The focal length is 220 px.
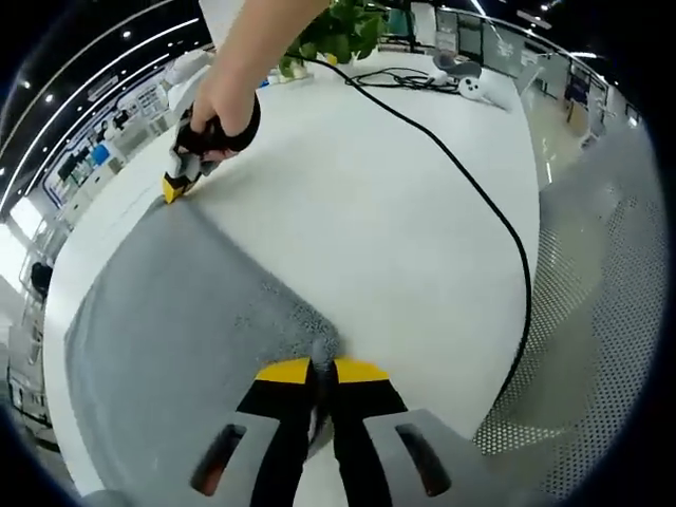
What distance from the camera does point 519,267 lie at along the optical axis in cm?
13.3

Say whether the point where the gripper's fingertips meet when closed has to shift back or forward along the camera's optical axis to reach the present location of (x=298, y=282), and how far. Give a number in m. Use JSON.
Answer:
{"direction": "forward", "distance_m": 0.035}

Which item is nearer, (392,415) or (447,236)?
(392,415)

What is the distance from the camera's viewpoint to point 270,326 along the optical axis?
132 millimetres

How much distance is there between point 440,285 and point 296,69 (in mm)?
758

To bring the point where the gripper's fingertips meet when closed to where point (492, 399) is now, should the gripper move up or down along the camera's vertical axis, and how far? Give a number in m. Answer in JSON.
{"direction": "down", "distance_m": 0.038}

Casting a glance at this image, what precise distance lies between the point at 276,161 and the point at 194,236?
137mm

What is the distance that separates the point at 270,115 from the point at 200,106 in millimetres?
282

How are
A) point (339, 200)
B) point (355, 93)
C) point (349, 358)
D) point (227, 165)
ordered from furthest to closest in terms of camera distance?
point (355, 93) > point (227, 165) > point (339, 200) > point (349, 358)

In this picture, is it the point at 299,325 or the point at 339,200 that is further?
the point at 339,200

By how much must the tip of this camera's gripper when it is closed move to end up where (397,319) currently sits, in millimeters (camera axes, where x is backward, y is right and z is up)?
(-9, 45, 11)

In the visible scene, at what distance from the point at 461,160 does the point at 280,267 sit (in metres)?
0.232

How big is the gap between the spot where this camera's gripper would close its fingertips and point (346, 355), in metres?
0.015

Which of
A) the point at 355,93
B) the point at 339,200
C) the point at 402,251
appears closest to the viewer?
the point at 402,251

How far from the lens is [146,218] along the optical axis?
0.237 m

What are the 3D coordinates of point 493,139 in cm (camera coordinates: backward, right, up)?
(-23.8, 24.8, 17.8)

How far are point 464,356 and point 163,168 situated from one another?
58.6 centimetres

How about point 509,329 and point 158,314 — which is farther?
point 158,314

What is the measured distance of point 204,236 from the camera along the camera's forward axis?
0.193 meters

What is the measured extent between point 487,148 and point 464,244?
0.629 ft

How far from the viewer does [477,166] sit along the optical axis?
20.5 cm

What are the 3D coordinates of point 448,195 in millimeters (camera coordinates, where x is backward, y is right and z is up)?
(-184, 110, 57)

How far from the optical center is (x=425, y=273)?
5.79 inches

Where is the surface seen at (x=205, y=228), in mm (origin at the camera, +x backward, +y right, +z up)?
(-203, -128, 29)

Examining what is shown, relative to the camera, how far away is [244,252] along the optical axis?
7.16 inches

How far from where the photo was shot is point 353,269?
15.8 cm

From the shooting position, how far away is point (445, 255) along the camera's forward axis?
152mm
